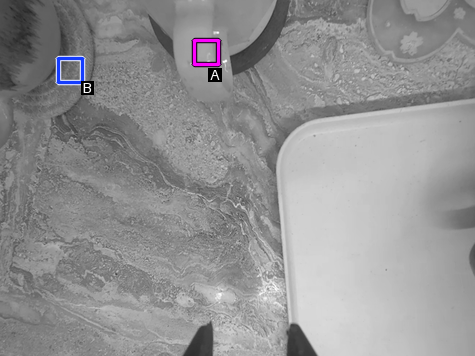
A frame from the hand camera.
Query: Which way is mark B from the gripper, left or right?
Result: left
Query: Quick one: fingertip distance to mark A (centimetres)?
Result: 11.3cm
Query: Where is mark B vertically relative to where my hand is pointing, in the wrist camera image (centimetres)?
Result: up by 8.5cm
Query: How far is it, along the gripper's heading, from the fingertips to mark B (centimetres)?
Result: 16.6cm
